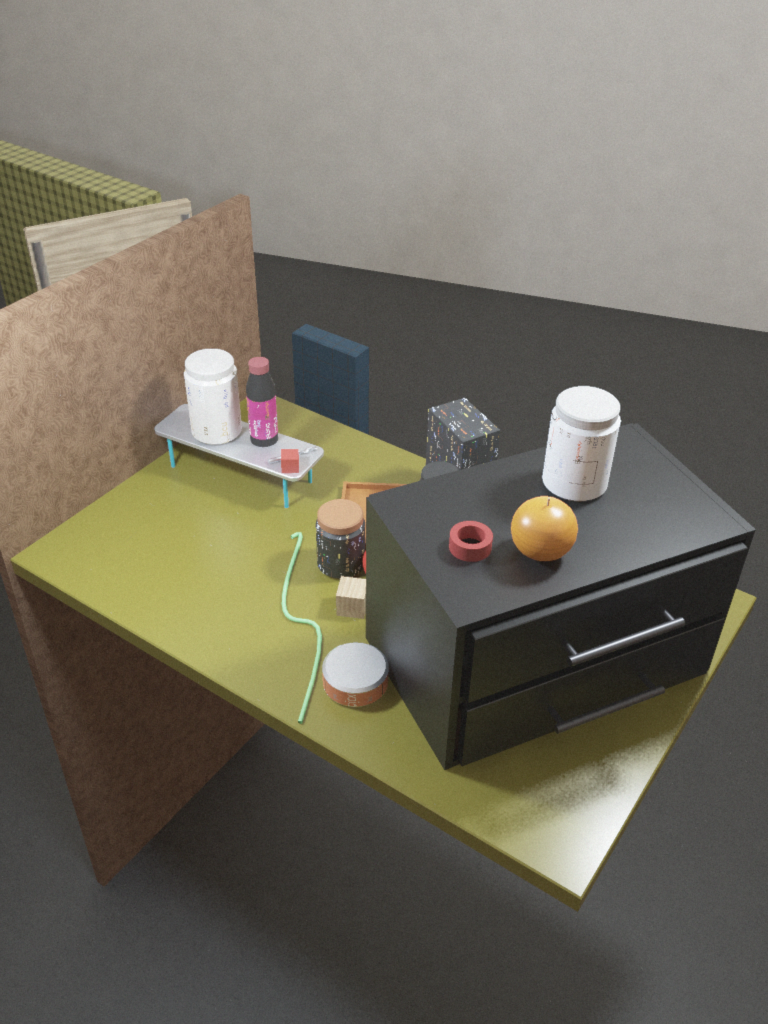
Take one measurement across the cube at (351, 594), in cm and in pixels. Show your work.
True size ~ 5.2 cm
Opposite edges: (349, 616), (353, 578)
Apparent size = sqrt((353 - 349)**2 + (616 - 578)**2) = 38 px
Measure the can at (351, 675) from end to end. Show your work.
True size ~ 8.2 cm
Opposite edges: (323, 675), (388, 675)
Apparent size = 388 - 323 = 65 px
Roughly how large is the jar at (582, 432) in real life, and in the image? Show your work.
True size ~ 13.4 cm
Opposite edges: (569, 499), (592, 387)
Apparent size = sqrt((592 - 569)**2 + (499 - 387)**2) = 114 px
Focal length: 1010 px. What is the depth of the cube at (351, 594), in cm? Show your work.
Distance = focal length * true size / apparent size = 1010 * 5.2 / 38 = 138.2 cm
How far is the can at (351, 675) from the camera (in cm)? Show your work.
Distance = focal length * true size / apparent size = 1010 * 8.2 / 65 = 127.4 cm
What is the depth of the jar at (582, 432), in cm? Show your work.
Distance = focal length * true size / apparent size = 1010 * 13.4 / 114 = 118.7 cm
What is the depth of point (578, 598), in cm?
110.6
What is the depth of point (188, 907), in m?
2.018
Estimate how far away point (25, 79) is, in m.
4.109
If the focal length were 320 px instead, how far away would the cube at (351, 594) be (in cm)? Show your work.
Distance = focal length * true size / apparent size = 320 * 5.2 / 38 = 43.8 cm
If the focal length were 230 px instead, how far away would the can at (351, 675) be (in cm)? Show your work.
Distance = focal length * true size / apparent size = 230 * 8.2 / 65 = 29.0 cm
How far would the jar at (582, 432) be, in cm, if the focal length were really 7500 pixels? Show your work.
Distance = focal length * true size / apparent size = 7500 * 13.4 / 114 = 881.6 cm
